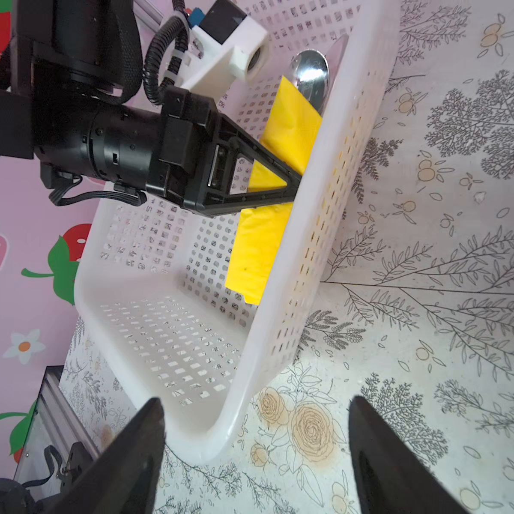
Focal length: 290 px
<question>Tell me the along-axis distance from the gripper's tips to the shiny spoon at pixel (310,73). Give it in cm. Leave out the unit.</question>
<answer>24.6</answer>
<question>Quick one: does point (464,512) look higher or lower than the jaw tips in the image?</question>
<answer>lower</answer>
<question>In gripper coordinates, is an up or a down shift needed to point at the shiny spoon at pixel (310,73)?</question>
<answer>up</answer>
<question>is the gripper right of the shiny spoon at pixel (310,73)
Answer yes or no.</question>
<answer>no</answer>
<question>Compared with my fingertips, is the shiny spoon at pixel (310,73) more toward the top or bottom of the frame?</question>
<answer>top</answer>
